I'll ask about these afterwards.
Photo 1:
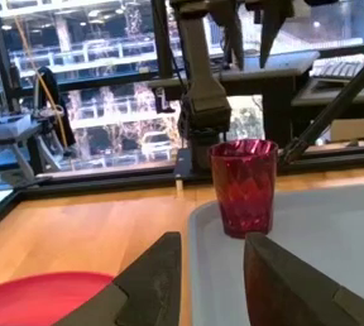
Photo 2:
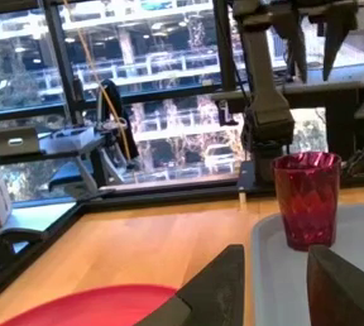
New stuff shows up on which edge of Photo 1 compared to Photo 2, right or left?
right

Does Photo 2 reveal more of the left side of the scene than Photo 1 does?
yes

